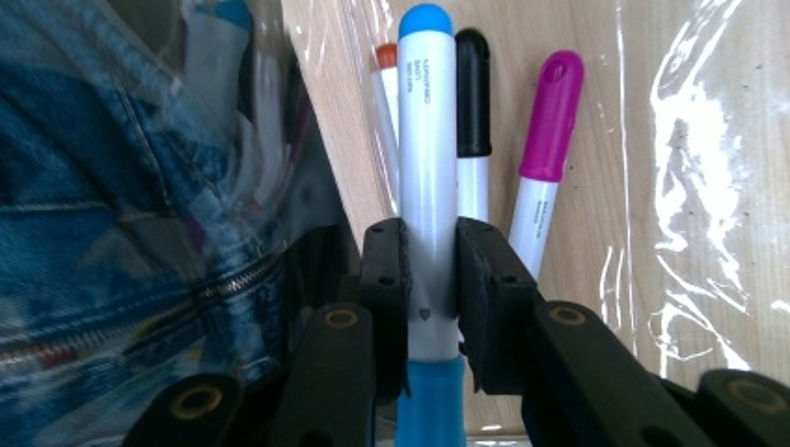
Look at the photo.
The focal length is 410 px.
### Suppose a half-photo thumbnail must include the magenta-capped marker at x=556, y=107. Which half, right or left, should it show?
Right

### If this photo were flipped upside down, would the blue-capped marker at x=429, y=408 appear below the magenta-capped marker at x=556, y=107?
No

